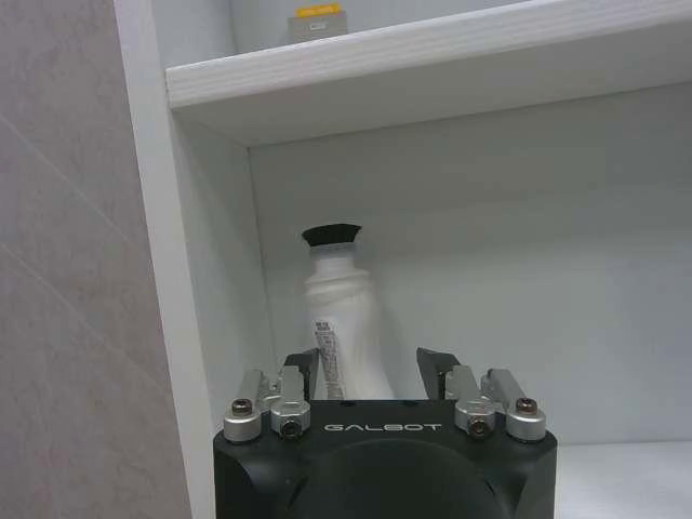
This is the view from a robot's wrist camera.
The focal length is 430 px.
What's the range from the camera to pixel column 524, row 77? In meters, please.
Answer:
roughly 0.194 m
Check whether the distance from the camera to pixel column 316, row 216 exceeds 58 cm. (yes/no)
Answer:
no
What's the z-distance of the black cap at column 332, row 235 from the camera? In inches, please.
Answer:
roughly 8.7 in
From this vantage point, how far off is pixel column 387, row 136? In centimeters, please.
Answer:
roughly 26.1 cm
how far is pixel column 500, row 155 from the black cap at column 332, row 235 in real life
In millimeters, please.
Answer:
roughly 115 mm
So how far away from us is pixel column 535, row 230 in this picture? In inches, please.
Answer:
roughly 10.0 in
